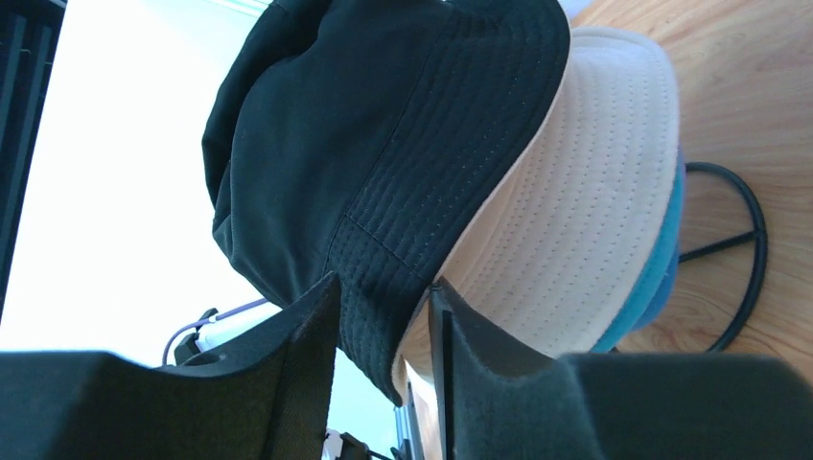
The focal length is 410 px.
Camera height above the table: 20 cm
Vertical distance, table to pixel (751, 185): 0 cm
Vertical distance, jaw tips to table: 18 cm
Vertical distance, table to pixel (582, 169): 12 cm
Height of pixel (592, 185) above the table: 12 cm
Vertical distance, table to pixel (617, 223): 11 cm
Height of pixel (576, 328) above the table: 11 cm
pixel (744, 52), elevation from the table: 0 cm
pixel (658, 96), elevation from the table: 10 cm
